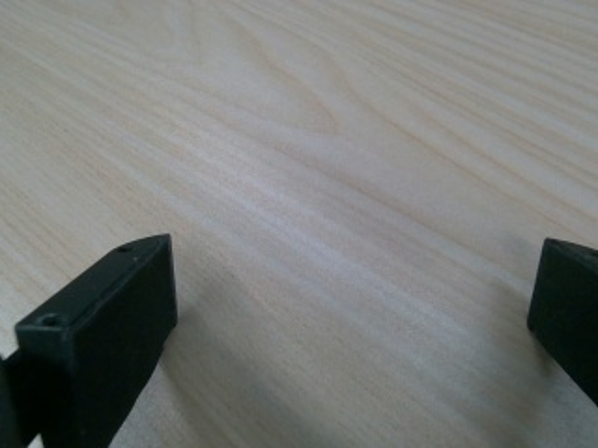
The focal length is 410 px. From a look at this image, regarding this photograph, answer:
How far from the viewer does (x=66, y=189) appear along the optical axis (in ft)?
0.394

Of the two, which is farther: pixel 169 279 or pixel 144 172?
pixel 144 172

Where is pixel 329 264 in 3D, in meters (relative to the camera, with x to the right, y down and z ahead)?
(0.008, 0.011, 0.107)

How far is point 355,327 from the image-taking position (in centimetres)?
9.9

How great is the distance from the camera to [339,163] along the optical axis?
12.2cm

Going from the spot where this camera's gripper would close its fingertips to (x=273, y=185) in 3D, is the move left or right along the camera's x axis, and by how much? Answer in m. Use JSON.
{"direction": "left", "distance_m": 0.020}

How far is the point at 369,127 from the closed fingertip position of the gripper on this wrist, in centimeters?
4.2

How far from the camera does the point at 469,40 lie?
14.7 centimetres

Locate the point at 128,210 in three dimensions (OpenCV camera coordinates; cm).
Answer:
(-4.8, -0.4, 11.6)

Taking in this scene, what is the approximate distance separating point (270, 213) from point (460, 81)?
0.267 feet

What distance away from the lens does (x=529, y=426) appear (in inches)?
3.44

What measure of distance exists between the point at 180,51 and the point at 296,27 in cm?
4.4

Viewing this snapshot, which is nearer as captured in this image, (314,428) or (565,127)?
(314,428)

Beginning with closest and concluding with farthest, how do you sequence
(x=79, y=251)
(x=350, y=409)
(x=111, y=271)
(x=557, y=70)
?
(x=111, y=271), (x=350, y=409), (x=79, y=251), (x=557, y=70)

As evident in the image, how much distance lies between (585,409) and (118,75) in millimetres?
166

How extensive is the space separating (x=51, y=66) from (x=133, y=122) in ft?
0.143

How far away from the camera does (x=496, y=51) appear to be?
144 mm

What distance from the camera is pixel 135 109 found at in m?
0.134

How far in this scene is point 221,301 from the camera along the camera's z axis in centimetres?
10.3

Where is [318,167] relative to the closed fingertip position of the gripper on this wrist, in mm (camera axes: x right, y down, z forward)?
(-6, -23, 9)

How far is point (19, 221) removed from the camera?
0.379 feet

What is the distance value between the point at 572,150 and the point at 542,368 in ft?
0.228

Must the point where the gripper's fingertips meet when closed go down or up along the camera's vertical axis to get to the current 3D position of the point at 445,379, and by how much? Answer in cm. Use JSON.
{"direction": "down", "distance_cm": 3.0}

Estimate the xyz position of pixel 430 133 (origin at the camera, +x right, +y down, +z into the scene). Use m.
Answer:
(0.042, -0.029, 0.126)

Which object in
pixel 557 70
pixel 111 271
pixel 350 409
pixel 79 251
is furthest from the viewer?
pixel 557 70

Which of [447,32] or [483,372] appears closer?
[483,372]

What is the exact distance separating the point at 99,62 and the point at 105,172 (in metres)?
0.050
